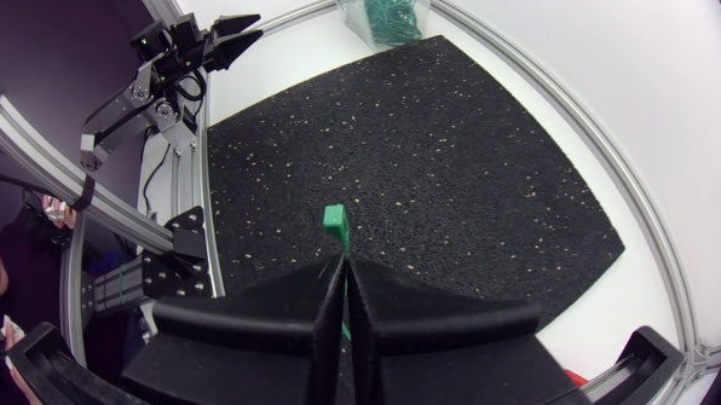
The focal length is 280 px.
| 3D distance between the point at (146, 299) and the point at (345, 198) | 392 mm |
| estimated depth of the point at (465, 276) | 326 mm |
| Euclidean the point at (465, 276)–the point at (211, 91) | 724 mm |
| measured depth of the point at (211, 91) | 618 mm |
